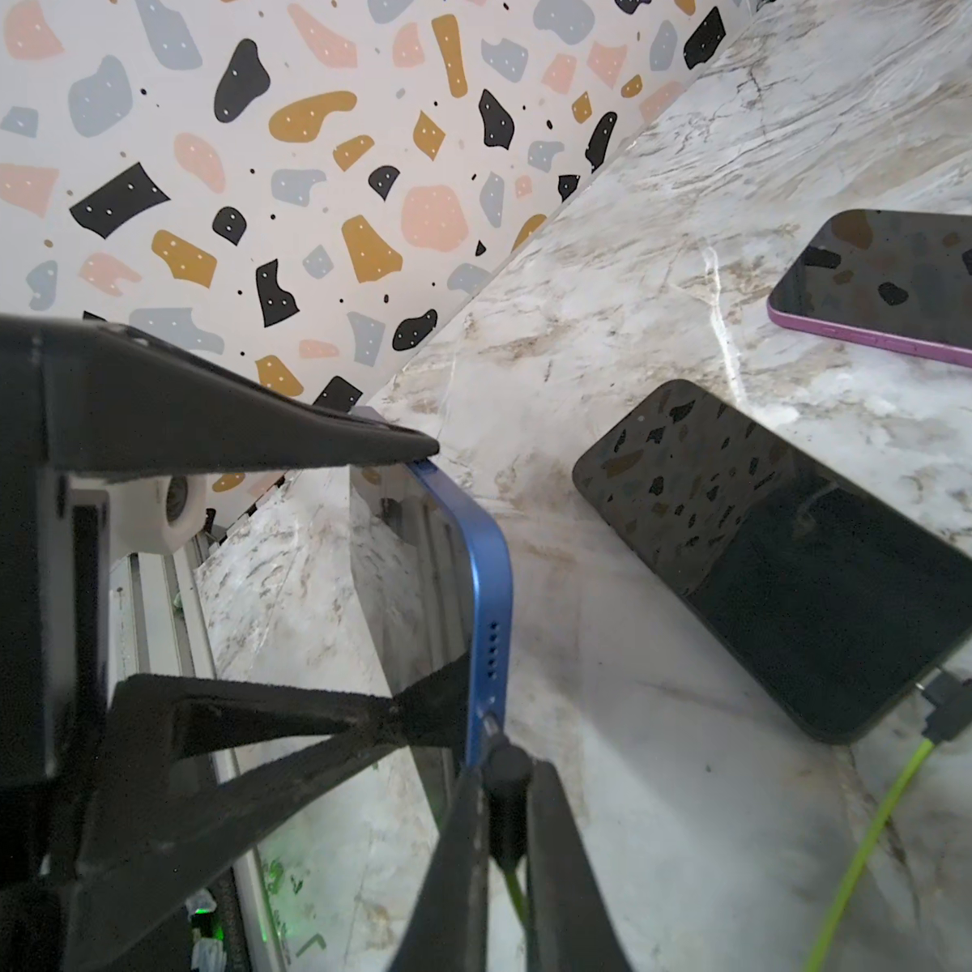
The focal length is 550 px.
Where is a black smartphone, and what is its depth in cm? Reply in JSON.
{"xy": [836, 595], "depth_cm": 17.8}
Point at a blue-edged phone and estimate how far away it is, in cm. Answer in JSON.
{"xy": [431, 552], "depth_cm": 13.1}
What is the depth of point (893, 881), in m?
0.14
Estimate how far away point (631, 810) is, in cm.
17.6
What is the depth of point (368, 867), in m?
0.21
